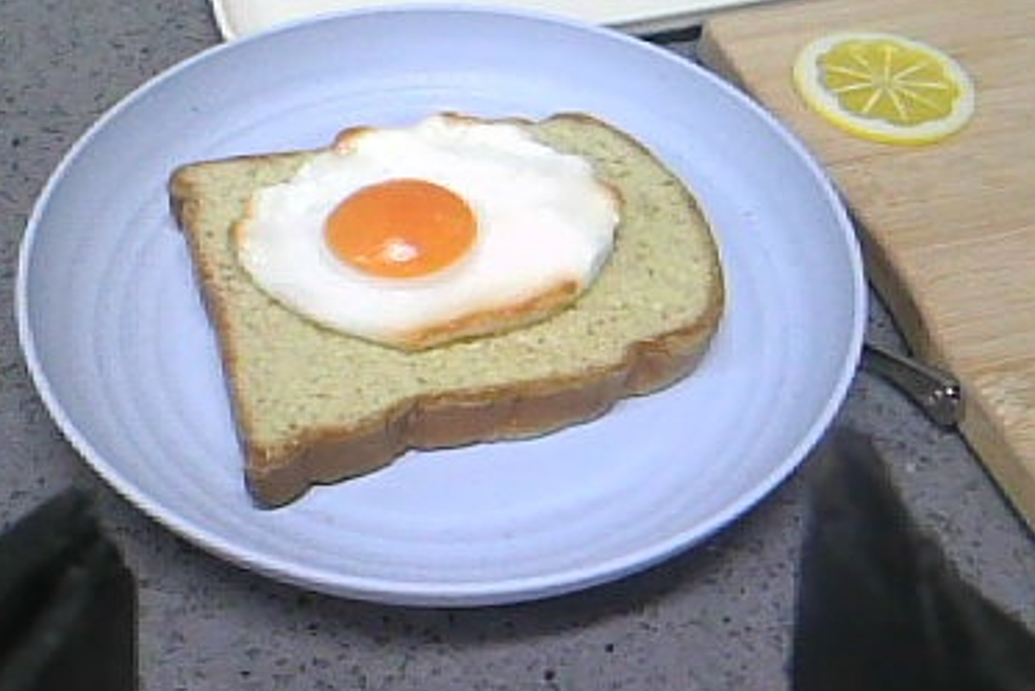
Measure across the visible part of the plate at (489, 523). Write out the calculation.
Actual size ~ 21.6 cm
Edge pixels: (18, 305), (864, 305)
Apparent size = 864 - 18 = 846 px
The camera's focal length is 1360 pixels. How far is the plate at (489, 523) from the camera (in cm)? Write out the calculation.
Depth = focal length * actual size / apparent size = 1360 * 21.6 / 846 = 34.7 cm
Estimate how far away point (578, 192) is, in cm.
37.4
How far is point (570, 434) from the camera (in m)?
0.354
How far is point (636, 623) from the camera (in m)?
0.319
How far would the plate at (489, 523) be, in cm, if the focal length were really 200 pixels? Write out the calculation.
Depth = focal length * actual size / apparent size = 200 * 21.6 / 846 = 5.1 cm
